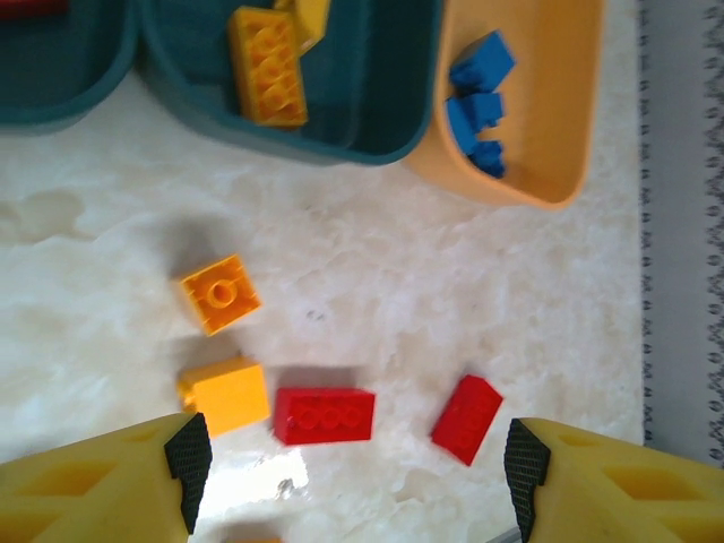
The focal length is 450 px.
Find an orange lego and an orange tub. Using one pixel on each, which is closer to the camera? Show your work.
Orange lego: pixel (263, 40), depth: about 25.5 cm
Orange tub: pixel (554, 36), depth: about 39.6 cm
Comparison: 25.5 < 39.6
Answer: orange lego
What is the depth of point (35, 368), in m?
0.219
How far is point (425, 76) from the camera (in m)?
0.269
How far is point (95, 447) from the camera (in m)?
0.074
